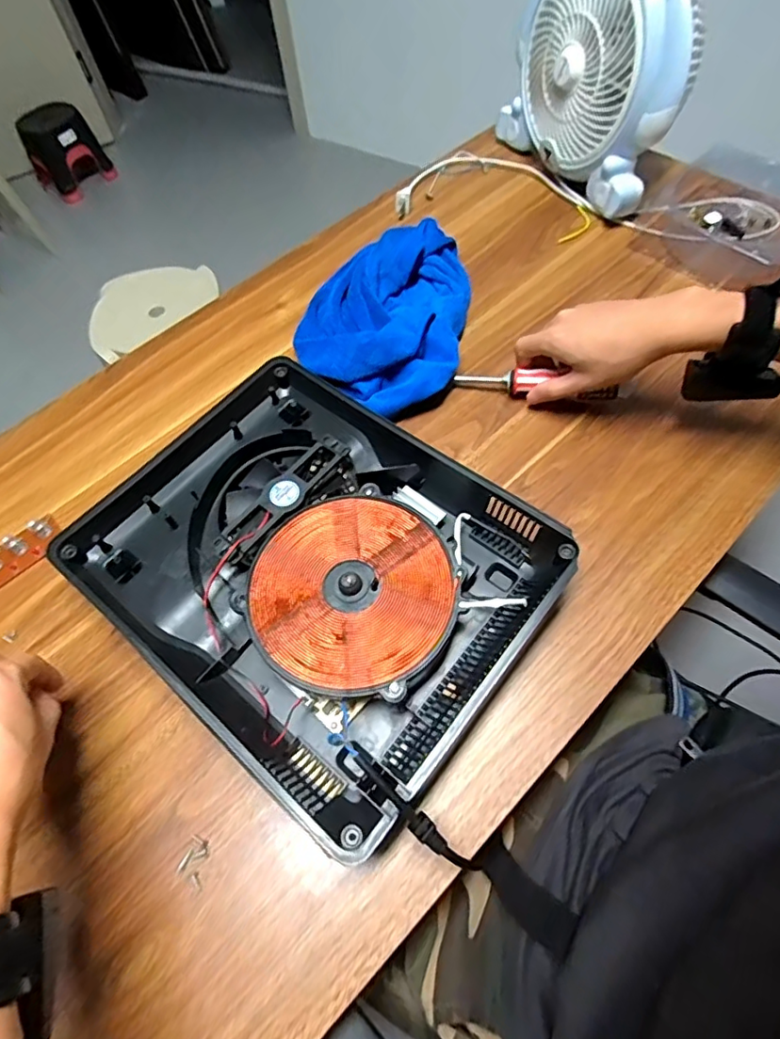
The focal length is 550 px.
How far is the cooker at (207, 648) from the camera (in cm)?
45.1
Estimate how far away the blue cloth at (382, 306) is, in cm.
58.7
